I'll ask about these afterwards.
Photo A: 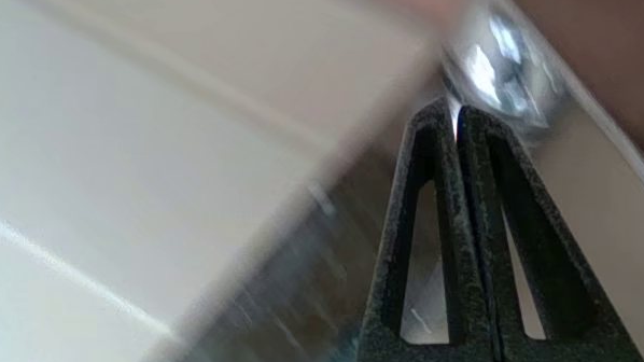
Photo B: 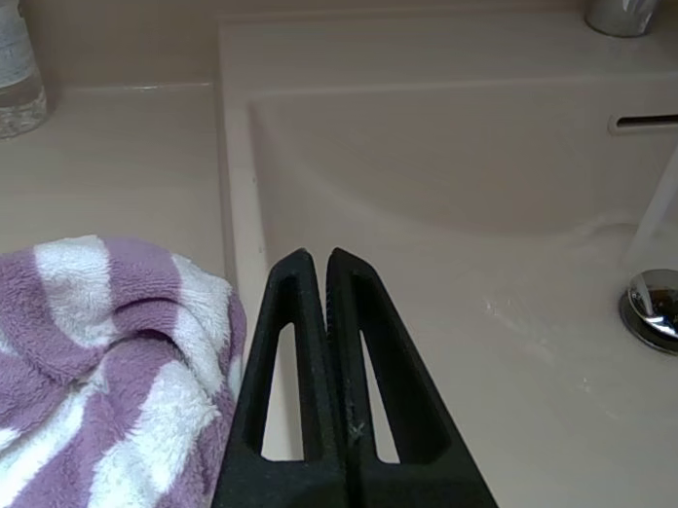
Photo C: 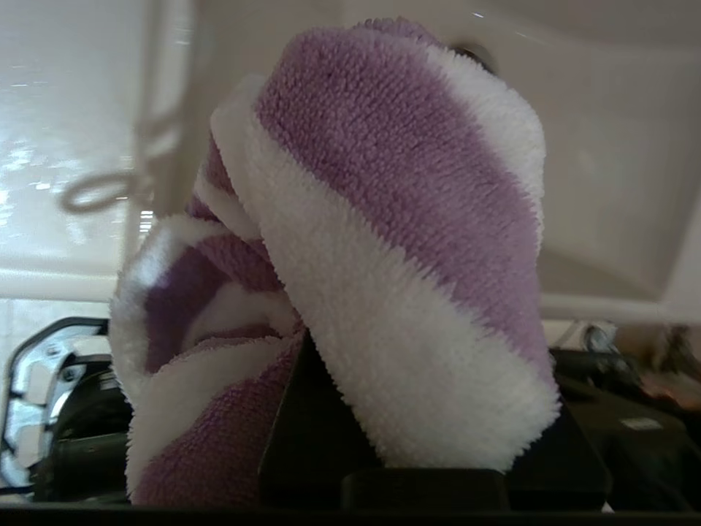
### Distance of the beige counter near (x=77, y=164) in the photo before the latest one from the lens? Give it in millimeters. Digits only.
442

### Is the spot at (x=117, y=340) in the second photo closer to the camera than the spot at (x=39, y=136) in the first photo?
Yes

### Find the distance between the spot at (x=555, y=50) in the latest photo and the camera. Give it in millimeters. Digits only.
536

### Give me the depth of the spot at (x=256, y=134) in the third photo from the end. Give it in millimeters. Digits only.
329

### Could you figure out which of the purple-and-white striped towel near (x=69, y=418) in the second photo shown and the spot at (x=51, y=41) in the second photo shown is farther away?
spot at (x=51, y=41) in the second photo shown

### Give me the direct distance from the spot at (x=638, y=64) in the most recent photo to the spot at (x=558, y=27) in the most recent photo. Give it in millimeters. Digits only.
116

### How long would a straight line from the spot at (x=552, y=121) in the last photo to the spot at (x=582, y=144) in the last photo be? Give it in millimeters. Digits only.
56

